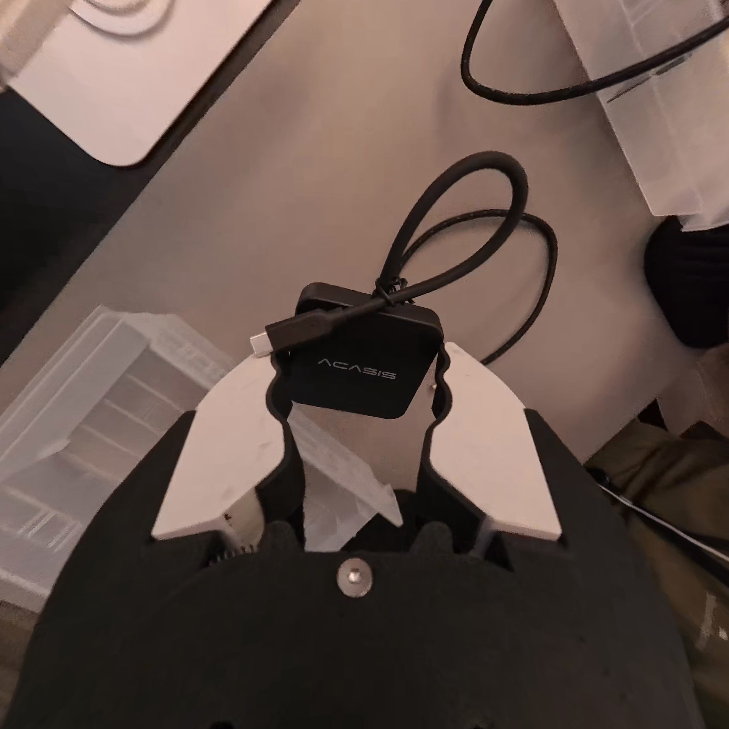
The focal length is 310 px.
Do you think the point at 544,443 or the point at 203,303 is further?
the point at 203,303

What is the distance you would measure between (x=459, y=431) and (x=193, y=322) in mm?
289

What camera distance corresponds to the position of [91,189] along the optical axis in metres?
0.252

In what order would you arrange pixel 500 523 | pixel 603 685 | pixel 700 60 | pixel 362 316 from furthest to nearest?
pixel 700 60 → pixel 362 316 → pixel 500 523 → pixel 603 685

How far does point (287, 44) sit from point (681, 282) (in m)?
0.465

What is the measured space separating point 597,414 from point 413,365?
397 mm

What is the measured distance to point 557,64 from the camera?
11.19 inches

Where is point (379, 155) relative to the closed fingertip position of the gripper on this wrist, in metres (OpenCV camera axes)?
(0.014, -0.182, 0.137)

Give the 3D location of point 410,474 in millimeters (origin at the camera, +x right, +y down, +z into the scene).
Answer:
(57, 137, 381)

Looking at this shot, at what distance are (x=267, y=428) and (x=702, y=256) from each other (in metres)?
0.499

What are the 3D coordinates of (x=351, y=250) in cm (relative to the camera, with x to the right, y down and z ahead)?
(-1.2, -11.2, 29.9)

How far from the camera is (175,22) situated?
0.231 m

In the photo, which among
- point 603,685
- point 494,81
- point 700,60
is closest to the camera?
point 603,685

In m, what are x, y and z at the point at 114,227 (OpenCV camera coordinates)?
(-0.214, -0.117, 0.262)

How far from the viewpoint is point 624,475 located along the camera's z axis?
1.504 ft

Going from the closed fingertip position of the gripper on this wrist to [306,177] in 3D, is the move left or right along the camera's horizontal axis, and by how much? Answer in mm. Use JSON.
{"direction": "left", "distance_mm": 52}

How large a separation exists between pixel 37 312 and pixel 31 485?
0.500ft

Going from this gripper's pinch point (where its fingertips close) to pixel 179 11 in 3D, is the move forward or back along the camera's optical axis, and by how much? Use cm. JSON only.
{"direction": "forward", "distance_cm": 8.6}

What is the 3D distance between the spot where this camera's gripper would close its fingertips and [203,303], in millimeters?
216

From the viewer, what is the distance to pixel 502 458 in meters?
0.074

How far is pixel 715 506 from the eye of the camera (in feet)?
1.238

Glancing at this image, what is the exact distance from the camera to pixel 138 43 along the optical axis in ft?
0.757

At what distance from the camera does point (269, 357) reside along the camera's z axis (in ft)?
0.368

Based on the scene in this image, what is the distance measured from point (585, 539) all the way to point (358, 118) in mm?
332

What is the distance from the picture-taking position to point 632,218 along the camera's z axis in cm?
33.7

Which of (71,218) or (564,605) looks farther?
(71,218)
